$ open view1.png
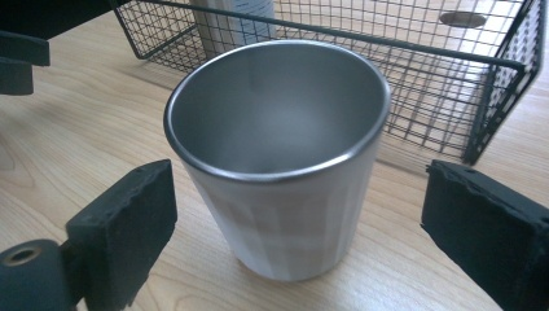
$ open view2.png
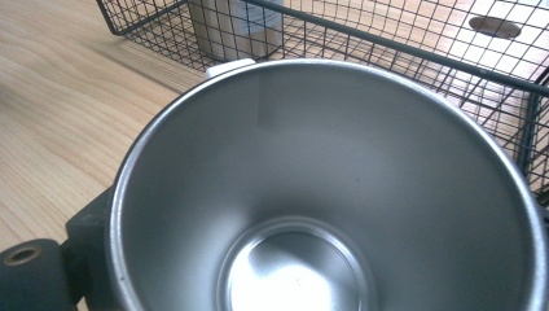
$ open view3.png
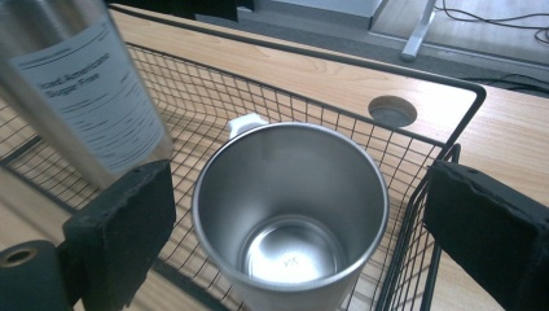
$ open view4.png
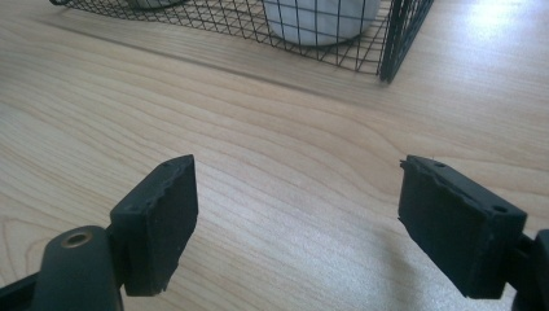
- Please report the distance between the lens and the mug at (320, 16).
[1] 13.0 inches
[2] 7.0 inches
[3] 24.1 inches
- 2
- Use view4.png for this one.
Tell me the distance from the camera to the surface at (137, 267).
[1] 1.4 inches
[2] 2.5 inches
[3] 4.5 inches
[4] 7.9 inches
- 2
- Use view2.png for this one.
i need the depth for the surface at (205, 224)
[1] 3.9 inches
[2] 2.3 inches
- 1
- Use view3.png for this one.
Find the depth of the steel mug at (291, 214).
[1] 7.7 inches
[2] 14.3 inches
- 1
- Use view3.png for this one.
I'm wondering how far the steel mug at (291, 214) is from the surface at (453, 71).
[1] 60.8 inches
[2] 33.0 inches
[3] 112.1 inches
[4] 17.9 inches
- 1
